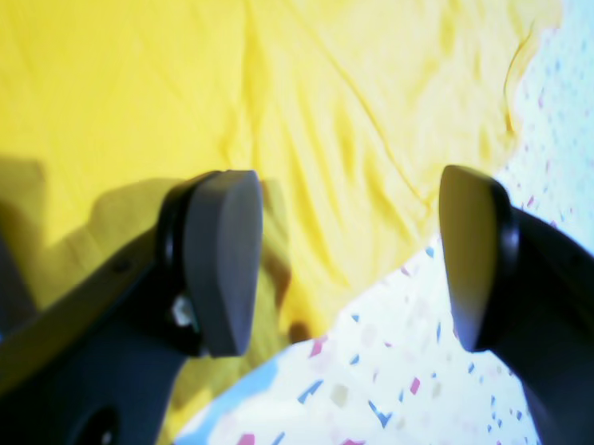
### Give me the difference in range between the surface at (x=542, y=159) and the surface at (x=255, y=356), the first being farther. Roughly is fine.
22 cm

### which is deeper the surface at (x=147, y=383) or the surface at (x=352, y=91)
the surface at (x=352, y=91)

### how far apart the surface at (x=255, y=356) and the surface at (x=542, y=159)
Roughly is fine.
36 cm

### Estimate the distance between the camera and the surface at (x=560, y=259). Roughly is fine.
7 cm

